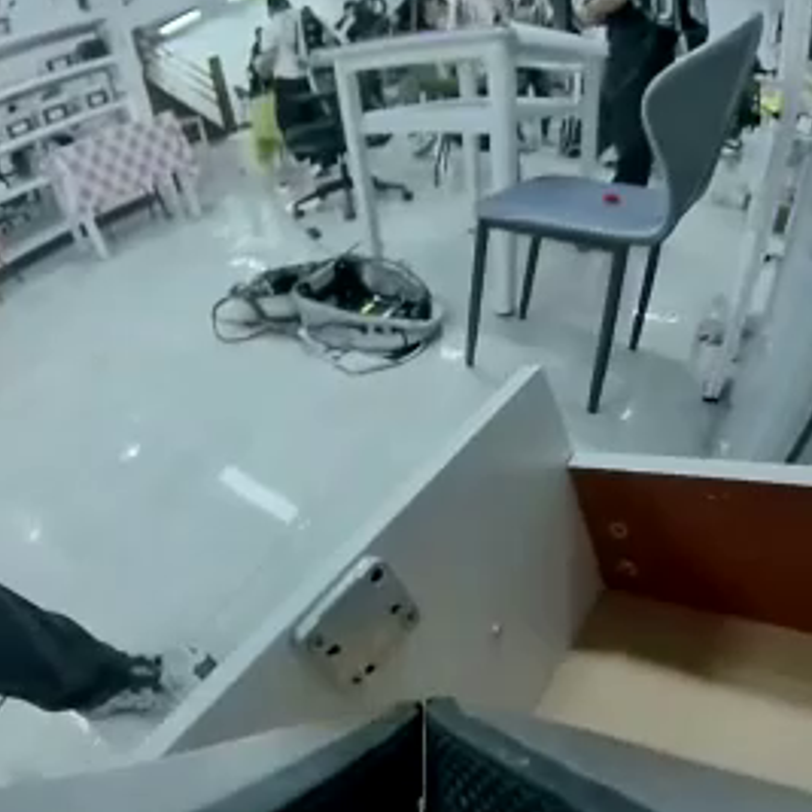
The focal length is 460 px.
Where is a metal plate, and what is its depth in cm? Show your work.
Location: (348, 618)
Opposite edges: (320, 665), (400, 578)
Size in pixels = √((400 - 320)² + (665 - 578)²) = 118 px
Real size ≈ 4.2 cm
Depth = focal length · real size / size in pixels = 460 · 4.2 / 118 = 16.4 cm
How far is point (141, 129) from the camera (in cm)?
205.5
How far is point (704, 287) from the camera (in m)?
1.420
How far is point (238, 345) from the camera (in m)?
1.364
